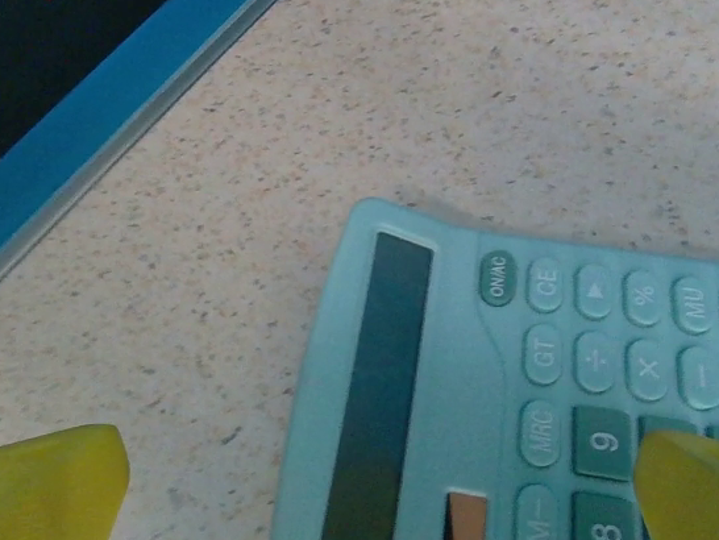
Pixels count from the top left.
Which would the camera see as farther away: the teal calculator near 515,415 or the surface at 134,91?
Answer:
surface at 134,91
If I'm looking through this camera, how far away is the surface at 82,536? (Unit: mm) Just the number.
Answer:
83
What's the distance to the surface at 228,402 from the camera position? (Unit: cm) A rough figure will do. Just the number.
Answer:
18
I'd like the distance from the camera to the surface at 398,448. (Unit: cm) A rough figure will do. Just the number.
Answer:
13
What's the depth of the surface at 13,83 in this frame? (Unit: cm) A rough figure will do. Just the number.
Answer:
26
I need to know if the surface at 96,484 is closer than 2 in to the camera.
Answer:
no
